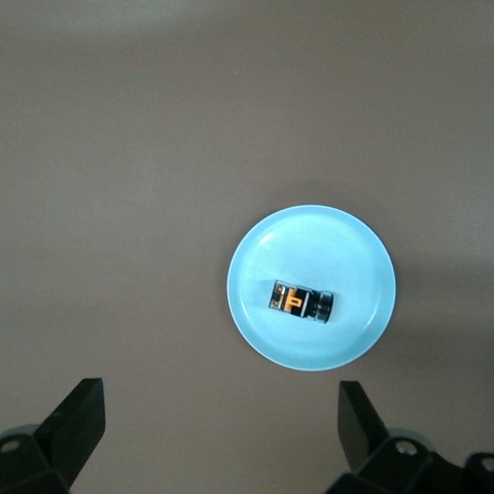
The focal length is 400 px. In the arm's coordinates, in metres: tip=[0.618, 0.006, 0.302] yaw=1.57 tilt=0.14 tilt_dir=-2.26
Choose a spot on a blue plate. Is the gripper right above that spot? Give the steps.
Blue plate: pixel (317, 247)
Going straight down, the gripper lands at: (266, 304)
Offset right in the picture ≈ 0.059 m
Offset up in the picture ≈ 0.066 m
Picture right, in the arm's axes = (cos(yaw), sin(yaw)) = (cos(1.57), sin(1.57)) = (0.001, 1.000)
Picture up, in the arm's axes = (-sin(yaw), cos(yaw)) = (-1.000, 0.001)
Move = offset right · picture right + offset up · picture up = 0.059 · (0.001, 1.000) + 0.066 · (-1.000, 0.001) = (-0.066, 0.059) m
Target = tip + move = (0.618, 0.006) + (-0.066, 0.059) = (0.552, 0.065) m
Length of the move = √((-0.066)² + 0.059²) = 0.089 m
Lined up (within 0.02 m)? 0.089 ≥ 0.02, so no
